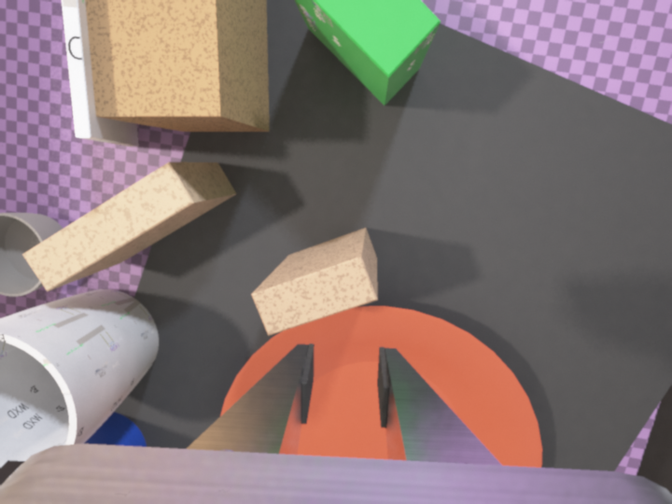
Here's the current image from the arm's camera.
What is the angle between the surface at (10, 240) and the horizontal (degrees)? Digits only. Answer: 0
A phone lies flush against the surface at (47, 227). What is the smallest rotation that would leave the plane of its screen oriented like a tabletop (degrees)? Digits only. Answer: 83
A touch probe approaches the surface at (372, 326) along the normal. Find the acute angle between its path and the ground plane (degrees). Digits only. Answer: 62
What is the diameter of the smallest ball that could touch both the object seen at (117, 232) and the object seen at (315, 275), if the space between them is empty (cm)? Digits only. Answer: 6
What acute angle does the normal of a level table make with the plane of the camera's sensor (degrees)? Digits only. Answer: 78
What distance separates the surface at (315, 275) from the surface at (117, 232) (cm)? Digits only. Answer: 12
